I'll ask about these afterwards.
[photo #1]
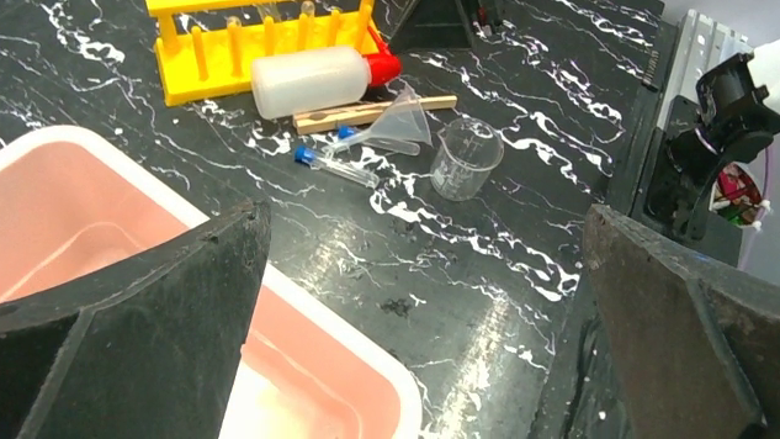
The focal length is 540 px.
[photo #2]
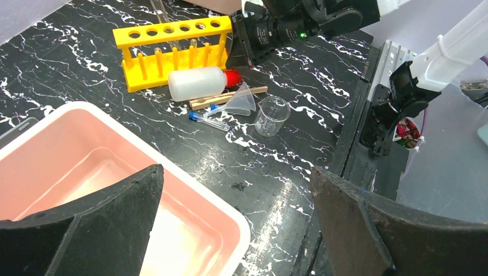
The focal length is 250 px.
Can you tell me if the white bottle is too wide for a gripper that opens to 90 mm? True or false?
False
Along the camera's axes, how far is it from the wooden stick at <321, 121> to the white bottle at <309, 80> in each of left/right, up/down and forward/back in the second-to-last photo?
Left: 6 mm, up: 38 mm, back: 22 mm
